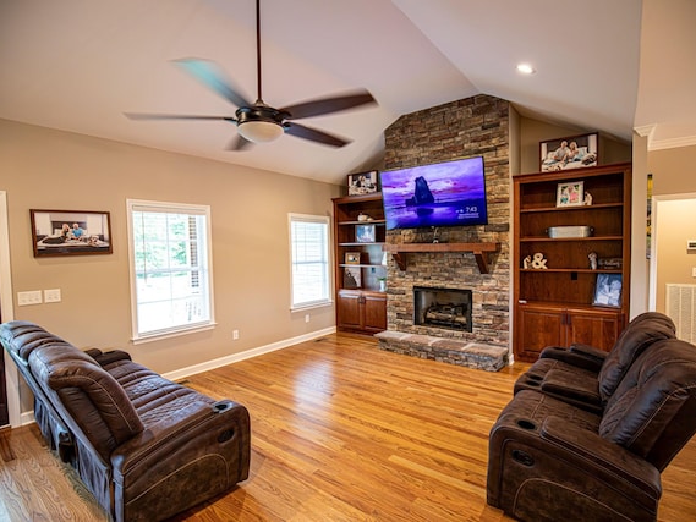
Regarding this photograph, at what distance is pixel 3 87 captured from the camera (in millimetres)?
2975

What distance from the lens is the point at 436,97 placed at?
4723 mm

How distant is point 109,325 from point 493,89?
5.07 m

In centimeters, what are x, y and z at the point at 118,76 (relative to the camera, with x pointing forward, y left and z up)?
(320, 202, 162)

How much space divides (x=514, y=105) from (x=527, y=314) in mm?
2695

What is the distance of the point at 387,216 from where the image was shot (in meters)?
5.39

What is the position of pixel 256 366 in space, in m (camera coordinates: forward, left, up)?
(4.89, 1.23, -1.42)

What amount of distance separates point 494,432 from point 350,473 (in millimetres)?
1065

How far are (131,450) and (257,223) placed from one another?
3.83 meters

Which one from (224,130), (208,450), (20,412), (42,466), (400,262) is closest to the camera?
(208,450)

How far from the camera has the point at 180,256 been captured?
15.1 ft

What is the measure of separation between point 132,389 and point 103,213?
203 centimetres

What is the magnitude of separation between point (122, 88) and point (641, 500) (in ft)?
15.4

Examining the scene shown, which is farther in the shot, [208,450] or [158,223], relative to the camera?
[158,223]

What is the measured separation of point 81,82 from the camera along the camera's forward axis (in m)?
3.15

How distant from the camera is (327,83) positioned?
402cm

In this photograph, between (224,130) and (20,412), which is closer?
(20,412)

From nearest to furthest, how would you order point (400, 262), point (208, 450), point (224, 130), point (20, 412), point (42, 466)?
point (208, 450) → point (42, 466) → point (20, 412) → point (224, 130) → point (400, 262)

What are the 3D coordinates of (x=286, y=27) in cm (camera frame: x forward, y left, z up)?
(313, 53, 202)

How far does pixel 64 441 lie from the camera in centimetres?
241

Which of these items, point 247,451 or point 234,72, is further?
point 234,72

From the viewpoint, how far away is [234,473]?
236 cm

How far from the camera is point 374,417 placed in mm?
3337
